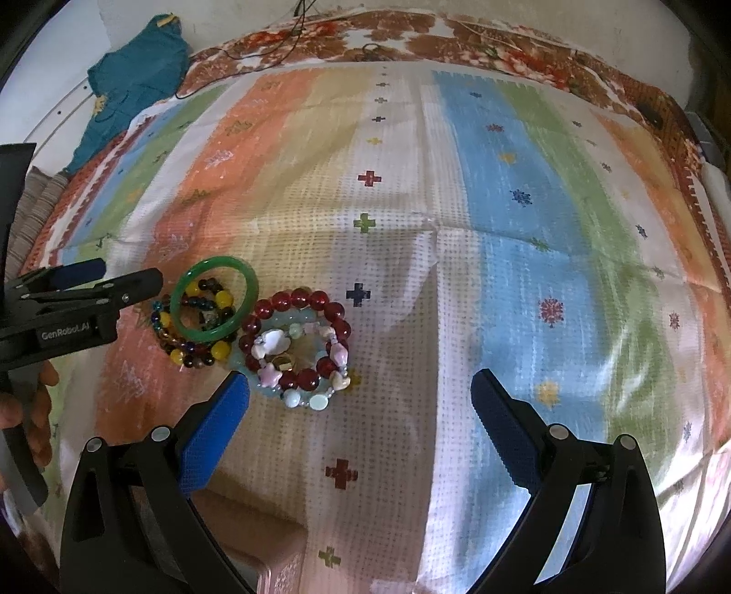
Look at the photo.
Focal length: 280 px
Quick one: depth of the spot at [255, 492], in centimetres?
13.8 cm
Quick sanity check: the spot at [219, 243] more than 30 cm out from the camera?
no
What's the depth of the spot at [442, 144] in this frame, in centimetres?
25.0 cm
Depth check: which is nearer the camera, the spot at [562, 219] or the spot at [276, 453]?
the spot at [276, 453]
How far does the camera sit from the spot at [354, 301], in centimetres?
18.4 cm
